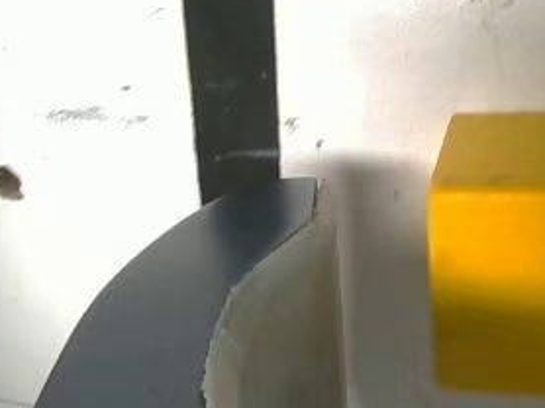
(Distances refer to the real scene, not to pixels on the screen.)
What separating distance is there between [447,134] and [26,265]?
0.390ft

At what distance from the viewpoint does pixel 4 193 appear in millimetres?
198

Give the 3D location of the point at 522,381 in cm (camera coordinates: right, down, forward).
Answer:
(4.4, 3.1, 12.9)

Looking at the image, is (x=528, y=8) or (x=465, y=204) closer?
(x=465, y=204)

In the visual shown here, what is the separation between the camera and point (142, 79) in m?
0.173

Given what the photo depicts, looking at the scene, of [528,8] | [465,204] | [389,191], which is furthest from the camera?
[389,191]

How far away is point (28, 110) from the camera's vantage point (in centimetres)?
18.6

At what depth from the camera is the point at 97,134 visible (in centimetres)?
18.3

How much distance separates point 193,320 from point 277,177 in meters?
0.087

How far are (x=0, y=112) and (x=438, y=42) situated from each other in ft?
0.343

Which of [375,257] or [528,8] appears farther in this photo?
[375,257]

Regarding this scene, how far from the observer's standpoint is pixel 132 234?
0.628 feet

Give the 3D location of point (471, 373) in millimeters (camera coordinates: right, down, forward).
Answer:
(35, 30, 132)

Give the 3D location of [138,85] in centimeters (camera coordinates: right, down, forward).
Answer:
(-2.9, -2.6, 17.4)

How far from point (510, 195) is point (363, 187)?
5.3 cm

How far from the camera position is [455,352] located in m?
0.131

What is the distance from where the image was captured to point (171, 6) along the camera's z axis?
164 mm

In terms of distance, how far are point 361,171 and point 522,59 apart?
41mm

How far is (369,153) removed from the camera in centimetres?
16.4

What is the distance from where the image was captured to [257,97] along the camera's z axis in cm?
16.6

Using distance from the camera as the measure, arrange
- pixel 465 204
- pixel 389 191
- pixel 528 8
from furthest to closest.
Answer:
1. pixel 389 191
2. pixel 528 8
3. pixel 465 204

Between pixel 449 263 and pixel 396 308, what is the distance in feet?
0.180

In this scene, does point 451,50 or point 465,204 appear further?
point 451,50
